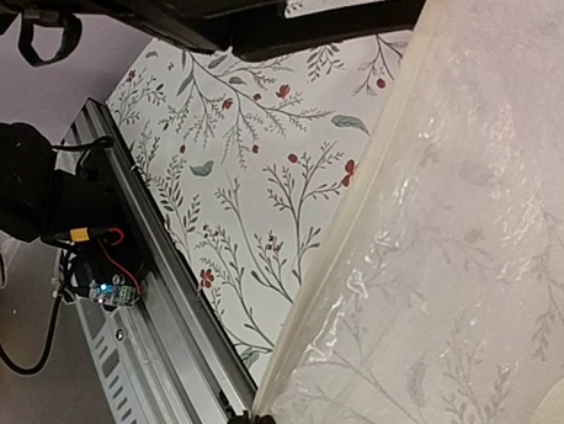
i need the depth for the spot at (214, 353)
(Unit: millimetres) Digits only.
Answer:
272
The spot at (110, 277) or the spot at (488, 109), farther from camera?
Answer:
spot at (110, 277)
Could you work out the distance between the spot at (110, 277) and the spot at (168, 128) (millimetres)? Digits only.
Answer:
149
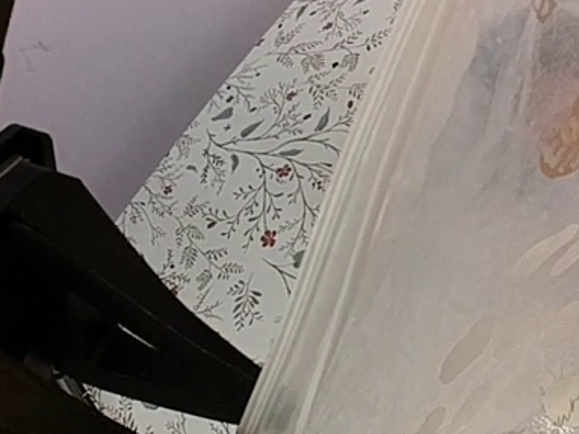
i need the depth for the spot at (287, 183)
(Unit: millimetres) Digits only.
Answer:
506
The spot at (77, 65) or the spot at (43, 162), farther from camera?
Answer:
spot at (77, 65)
Could you work out the distance between the spot at (43, 162) and the spot at (161, 195) (millimetres)? Digits only.
Answer:
476
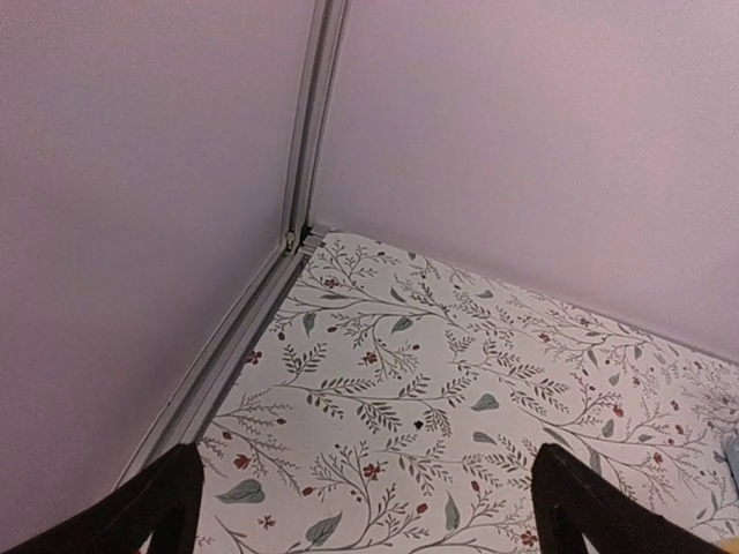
i need the depth for the spot at (180, 34)
(Unit: millimetres) Digits only.
Answer:
182
The spot at (102, 289) or the spot at (152, 486), farther from camera?
Answer:
spot at (102, 289)
Could you work out the distance between the spot at (465, 338) and the spot at (102, 289) (millimetres)? Digits only.
Answer:
342
